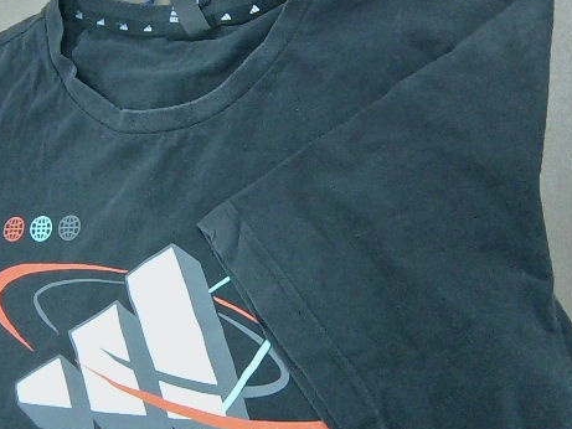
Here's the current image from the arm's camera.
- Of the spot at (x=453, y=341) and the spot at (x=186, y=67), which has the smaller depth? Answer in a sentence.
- In the comparison between the spot at (x=453, y=341) and the spot at (x=186, y=67), the closer to the camera is the spot at (x=453, y=341).
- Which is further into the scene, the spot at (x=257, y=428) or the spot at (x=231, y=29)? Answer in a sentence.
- Comparing the spot at (x=257, y=428) with the spot at (x=231, y=29), the object at greater depth is the spot at (x=231, y=29).
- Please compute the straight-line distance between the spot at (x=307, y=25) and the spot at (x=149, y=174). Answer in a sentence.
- As the crow flies, the spot at (x=307, y=25) to the spot at (x=149, y=174) is 13.8 cm.
